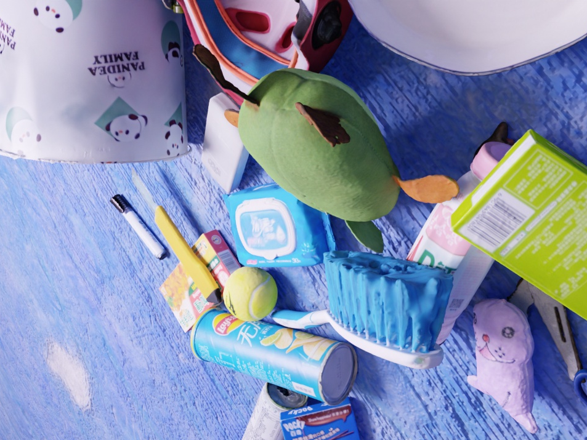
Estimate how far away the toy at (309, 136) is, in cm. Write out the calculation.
Edge pixels: (197, 45), (387, 215)
True size parallel to the image plane ≈ 20.9 cm
Size in pixels = √((387 − 197)² + (215 − 45)²) = 255 px
Focal length ≈ 570 px
Depth = focal length × true size ÷ size in pixels = 570 × 20.9 ÷ 255 = 46.7 cm
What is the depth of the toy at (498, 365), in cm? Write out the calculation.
Edge pixels: (511, 302), (516, 421)
True size parallel to the image plane ≈ 10.2 cm
Size in pixels = √((516 − 511)² + (421 − 302)²) = 119 px
Depth = focal length × true size ÷ size in pixels = 570 × 10.2 ÷ 119 = 48.9 cm
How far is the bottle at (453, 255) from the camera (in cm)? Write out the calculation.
Edge pixels: (504, 143), (439, 344)
True size parallel to the image plane ≈ 17.8 cm
Size in pixels = √((504 − 439)² + (344 − 143)²) = 211 px
Depth = focal length × true size ÷ size in pixels = 570 × 17.8 ÷ 211 = 48.1 cm
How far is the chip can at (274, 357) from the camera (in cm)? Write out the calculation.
Edge pixels: (195, 324), (354, 380)
True size parallel to the image plane ≈ 20.3 cm
Size in pixels = √((354 − 195)² + (380 − 324)²) = 169 px
Depth = focal length × true size ÷ size in pixels = 570 × 20.3 ÷ 169 = 68.5 cm
